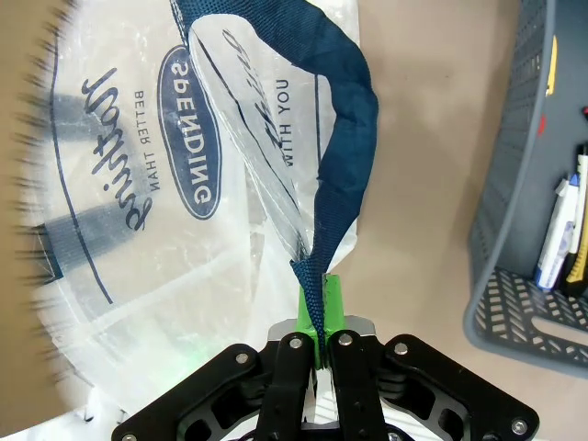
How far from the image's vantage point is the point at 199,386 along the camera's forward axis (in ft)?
0.288

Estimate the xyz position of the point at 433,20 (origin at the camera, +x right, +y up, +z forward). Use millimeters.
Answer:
(133, 198, 255)

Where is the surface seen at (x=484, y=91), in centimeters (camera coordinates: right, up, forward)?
(17.8, 12.7, 25.6)

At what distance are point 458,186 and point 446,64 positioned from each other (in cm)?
11.7

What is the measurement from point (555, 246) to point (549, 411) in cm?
25.0

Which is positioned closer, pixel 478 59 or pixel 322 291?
pixel 322 291

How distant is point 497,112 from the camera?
256 millimetres

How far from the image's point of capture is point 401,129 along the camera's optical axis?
292mm

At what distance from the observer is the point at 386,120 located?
294mm

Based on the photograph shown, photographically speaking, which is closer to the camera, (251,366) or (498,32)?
(251,366)

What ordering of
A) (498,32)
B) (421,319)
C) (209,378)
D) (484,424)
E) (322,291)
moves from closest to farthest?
(484,424) → (209,378) → (322,291) → (498,32) → (421,319)

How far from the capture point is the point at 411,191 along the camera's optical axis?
301 millimetres

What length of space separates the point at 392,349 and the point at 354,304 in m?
0.253

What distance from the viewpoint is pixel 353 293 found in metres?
0.342

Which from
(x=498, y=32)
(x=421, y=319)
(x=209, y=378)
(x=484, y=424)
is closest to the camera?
(x=484, y=424)

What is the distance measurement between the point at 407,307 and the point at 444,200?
117mm

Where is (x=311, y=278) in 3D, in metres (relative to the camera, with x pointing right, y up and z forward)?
(0.007, -0.020, 0.128)

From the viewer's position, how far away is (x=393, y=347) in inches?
3.88

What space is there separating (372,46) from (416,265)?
0.726ft

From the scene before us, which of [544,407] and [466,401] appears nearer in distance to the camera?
[466,401]

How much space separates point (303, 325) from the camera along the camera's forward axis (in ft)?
0.390

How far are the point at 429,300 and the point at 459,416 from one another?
10.31 inches

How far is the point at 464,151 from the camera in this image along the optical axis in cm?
27.6
